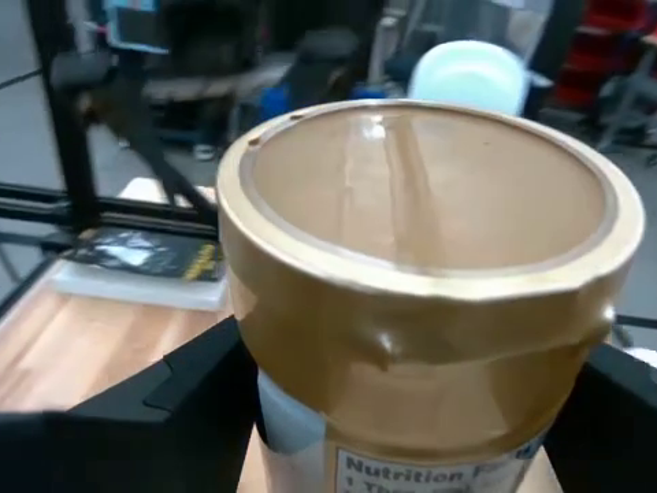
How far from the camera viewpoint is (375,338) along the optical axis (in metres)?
0.054

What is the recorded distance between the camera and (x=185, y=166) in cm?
253.6

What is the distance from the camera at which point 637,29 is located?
3562 mm

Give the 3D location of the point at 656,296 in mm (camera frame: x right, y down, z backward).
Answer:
(1690, 258, -2174)

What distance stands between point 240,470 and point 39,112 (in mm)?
3562

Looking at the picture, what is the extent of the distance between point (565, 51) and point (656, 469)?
4368 mm

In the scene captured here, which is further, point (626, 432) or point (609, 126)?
point (609, 126)

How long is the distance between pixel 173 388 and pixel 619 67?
491.3 cm

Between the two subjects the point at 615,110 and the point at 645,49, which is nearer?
the point at 645,49

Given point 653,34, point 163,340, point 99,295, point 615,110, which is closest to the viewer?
point 163,340

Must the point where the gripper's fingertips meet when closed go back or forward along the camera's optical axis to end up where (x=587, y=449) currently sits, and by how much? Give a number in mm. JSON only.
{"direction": "back", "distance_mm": 35}

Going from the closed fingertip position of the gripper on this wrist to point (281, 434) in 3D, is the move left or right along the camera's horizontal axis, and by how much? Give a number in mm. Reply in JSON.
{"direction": "left", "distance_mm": 24}

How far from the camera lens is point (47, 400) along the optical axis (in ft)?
1.505

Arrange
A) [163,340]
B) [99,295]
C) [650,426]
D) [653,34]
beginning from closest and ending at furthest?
1. [650,426]
2. [163,340]
3. [99,295]
4. [653,34]

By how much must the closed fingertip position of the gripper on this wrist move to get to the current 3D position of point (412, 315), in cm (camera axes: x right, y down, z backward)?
(-0.7, -1.2, 5.7)

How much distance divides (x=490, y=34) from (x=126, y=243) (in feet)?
9.777

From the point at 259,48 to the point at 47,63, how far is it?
16.75 inches

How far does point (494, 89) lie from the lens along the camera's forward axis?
1643 mm

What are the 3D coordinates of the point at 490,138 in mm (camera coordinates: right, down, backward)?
(32, -21, -86)

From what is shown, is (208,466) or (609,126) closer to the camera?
(208,466)

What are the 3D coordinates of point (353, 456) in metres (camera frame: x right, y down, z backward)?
(0.004, 0.032, -0.066)

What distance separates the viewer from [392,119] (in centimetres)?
9.1

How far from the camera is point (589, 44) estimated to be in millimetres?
3924

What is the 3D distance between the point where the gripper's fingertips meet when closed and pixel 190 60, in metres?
0.246

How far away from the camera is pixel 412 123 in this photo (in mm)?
91

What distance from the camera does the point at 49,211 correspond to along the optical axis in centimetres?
70.2

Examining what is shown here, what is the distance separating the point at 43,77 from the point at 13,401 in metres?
0.401
